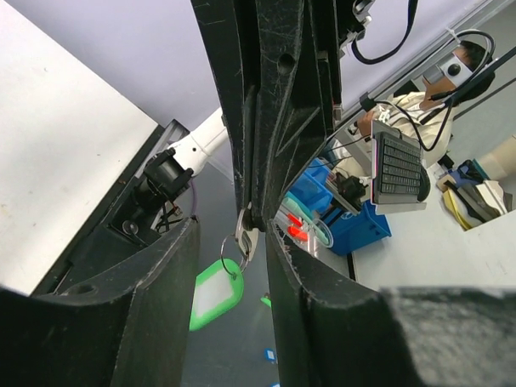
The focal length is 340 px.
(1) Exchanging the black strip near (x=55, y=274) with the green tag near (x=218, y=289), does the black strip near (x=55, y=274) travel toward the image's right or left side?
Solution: Right
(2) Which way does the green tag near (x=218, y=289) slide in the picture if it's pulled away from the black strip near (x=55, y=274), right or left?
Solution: Right
